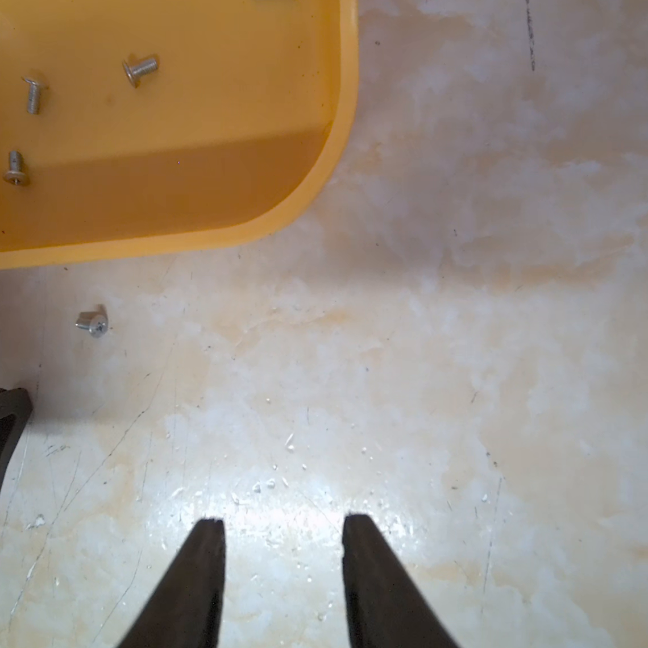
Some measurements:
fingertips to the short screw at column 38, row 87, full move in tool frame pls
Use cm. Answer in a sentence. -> Your fingertips get to the short screw at column 38, row 87 if you move the hand 12.8 centimeters to the left, 10.5 centimeters up and 17.0 centimeters forward.
